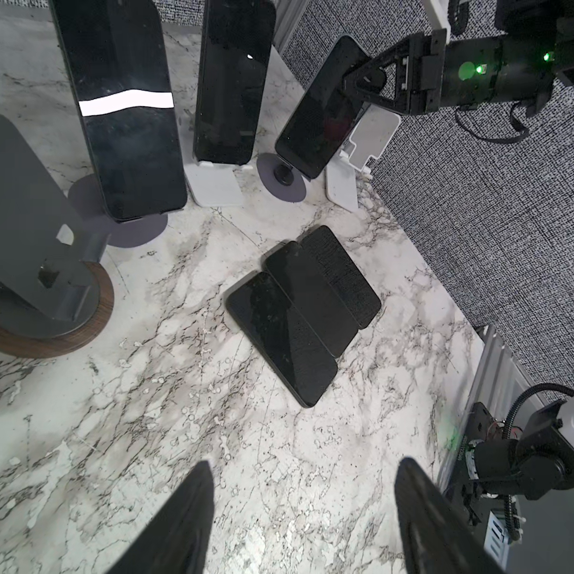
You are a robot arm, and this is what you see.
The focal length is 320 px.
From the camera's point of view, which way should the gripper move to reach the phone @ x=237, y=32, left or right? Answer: left
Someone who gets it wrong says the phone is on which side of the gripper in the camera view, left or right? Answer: right
